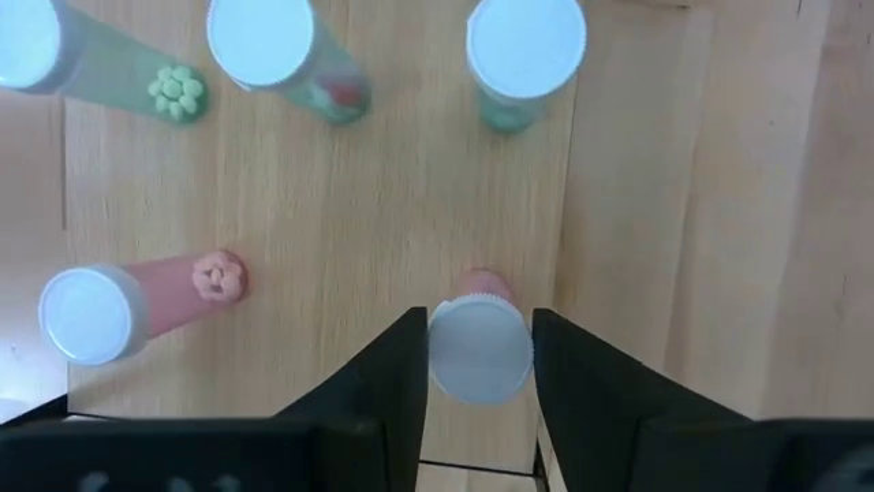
Operator: Lateral offset, tool tip to the pink bottle at pixel (478,343)? In mm, please. Answer in JSON. Use signs: + is right.
Robot: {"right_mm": -1}
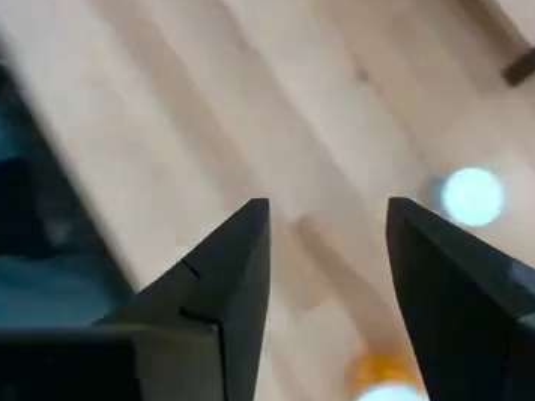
Operator: Lateral offset, tool tip to the white cap at pixel (469,194)? In mm, please. Answer in JSON. Use signs: + is right.
Robot: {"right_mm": 70}
